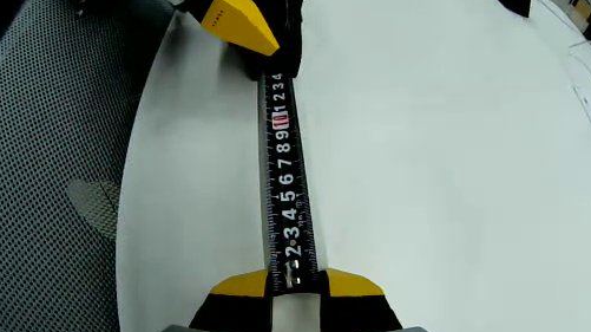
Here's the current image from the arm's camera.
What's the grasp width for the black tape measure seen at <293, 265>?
~2.3 centimeters.

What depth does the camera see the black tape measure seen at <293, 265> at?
~10.8 centimeters.

